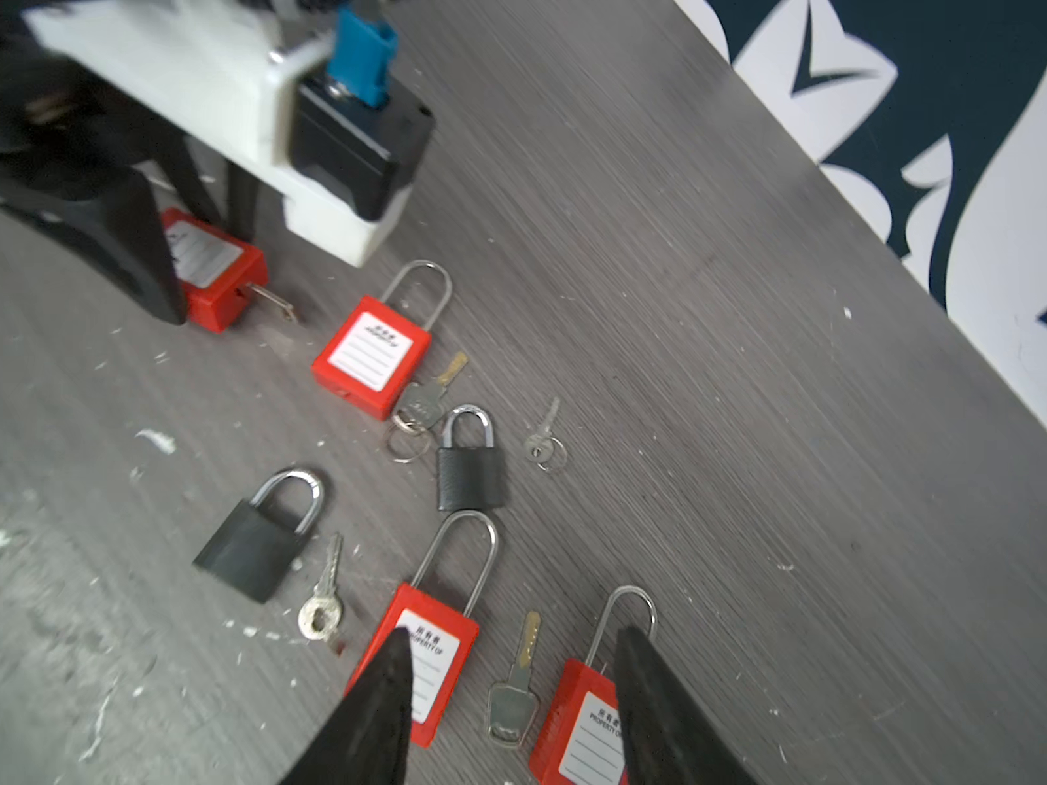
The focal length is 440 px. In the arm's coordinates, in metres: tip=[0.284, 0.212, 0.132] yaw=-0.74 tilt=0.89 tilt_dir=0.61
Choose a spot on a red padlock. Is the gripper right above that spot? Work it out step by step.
Red padlock: pixel (444, 630)
Where the gripper would land: (450, 619)
Error right in the image: about -0.002 m
Error up in the image: about -0.005 m
Image right, in the arm's axes = (cos(yaw), sin(yaw)) = (cos(-0.74), sin(-0.74)) = (0.738, -0.674)
Image up, in the arm's axes = (-sin(yaw), cos(yaw)) = (0.674, 0.738)
Move = error right * image right + error up * image up = -0.002 * (0.738, -0.674) + (-0.005) * (0.674, 0.738) = (-0.005, -0.002) m
Target = tip + move = (0.284, 0.212) + (-0.005, -0.002) = (0.279, 0.210) m
Distance to move = sqrt((-0.005)^2 + (-0.002)^2) = 0.005 m
Lined up (within 0.02 m)? 0.005 < 0.02, so yes
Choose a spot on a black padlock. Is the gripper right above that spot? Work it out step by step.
Black padlock: pixel (248, 554)
Where the gripper would land: (450, 619)
Error right in the image: about -0.082 m
Error up in the image: about 0.024 m
Image right, in the arm's axes = (cos(yaw), sin(yaw)) = (cos(-0.74), sin(-0.74)) = (0.738, -0.674)
Image up, in the arm's axes = (-sin(yaw), cos(yaw)) = (0.674, 0.738)
Move = error right * image right + error up * image up = -0.082 * (0.738, -0.674) + 0.024 * (0.674, 0.738) = (-0.044, 0.073) m
Target = tip + move = (0.284, 0.212) + (-0.044, 0.073) = (0.240, 0.285) m
Distance to move = sqrt((-0.044)^2 + 0.073^2) = 0.085 m
Lined up (within 0.02 m)? 0.085 >= 0.02, so no
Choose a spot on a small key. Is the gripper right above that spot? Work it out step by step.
Small key: pixel (514, 704)
Where the gripper would land: (450, 619)
Error right in the image: about 0.034 m
Error up in the image: about -0.036 m
Image right, in the arm's axes = (cos(yaw), sin(yaw)) = (cos(-0.74), sin(-0.74)) = (0.738, -0.674)
Image up, in the arm's axes = (-sin(yaw), cos(yaw)) = (0.674, 0.738)
Move = error right * image right + error up * image up = 0.034 * (0.738, -0.674) + (-0.036) * (0.674, 0.738) = (0.001, -0.049) m
Target = tip + move = (0.284, 0.212) + (0.001, -0.049) = (0.285, 0.163) m
Distance to move = sqrt(0.001^2 + (-0.049)^2) = 0.049 m
Lined up (within 0.02 m)? 0.049 >= 0.02, so no
